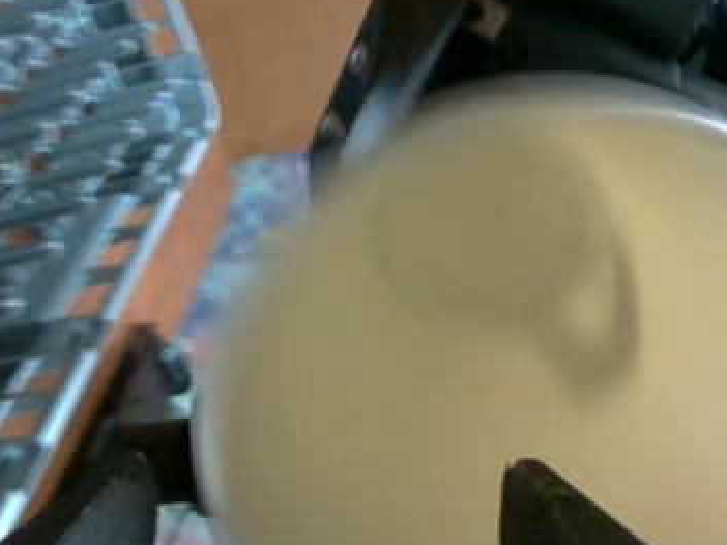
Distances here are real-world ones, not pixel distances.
Next, the distance between the spot at (168, 175) and the spot at (162, 388). Say it as you would aloud. Nineteen centimetres.
I want to know how far the spot at (96, 23) is from the camera. Say it as you would aloud. Fifty-eight centimetres.
From the camera, how far is the spot at (69, 185)? Say it as you would aloud. Forty-eight centimetres.
